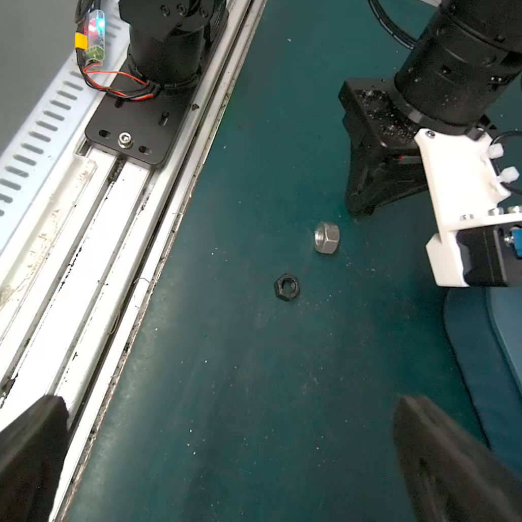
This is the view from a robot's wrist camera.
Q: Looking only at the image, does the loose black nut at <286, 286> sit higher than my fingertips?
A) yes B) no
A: A
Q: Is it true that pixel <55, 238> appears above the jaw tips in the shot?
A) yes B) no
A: A
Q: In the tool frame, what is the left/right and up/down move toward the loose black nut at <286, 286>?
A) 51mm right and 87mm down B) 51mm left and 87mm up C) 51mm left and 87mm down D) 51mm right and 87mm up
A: A
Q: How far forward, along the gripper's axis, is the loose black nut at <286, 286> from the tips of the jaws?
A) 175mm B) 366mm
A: A
